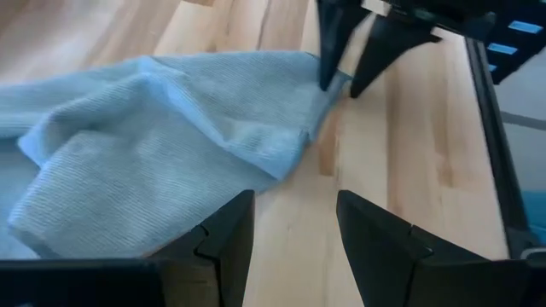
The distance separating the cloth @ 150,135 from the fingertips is 14.8 cm.
